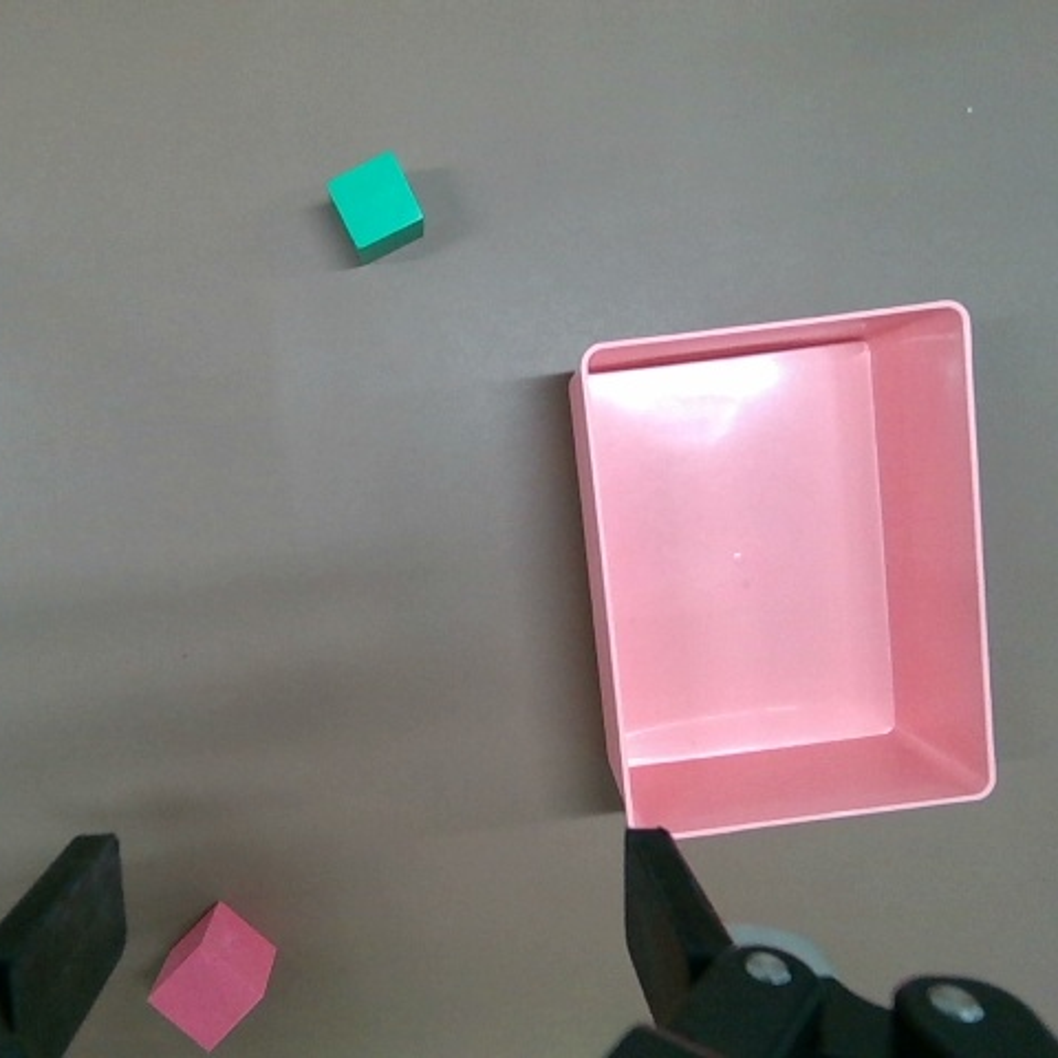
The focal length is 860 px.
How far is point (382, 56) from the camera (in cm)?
59.0
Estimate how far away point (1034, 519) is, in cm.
62.9
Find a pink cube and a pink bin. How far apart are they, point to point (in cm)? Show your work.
Pink cube: pixel (212, 981), depth ≈ 59.8 cm
Pink bin: pixel (781, 472), depth ≈ 62.8 cm
Gap across the image ≈ 54.9 cm
Depth gap = 62.8 - 59.8 = 3.0 cm
Total distance = sqrt(gap across the image^2 + depth gap^2) = sqrt(54.9^2 + 3.0^2) = 55.0 cm
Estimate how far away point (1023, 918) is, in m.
0.665
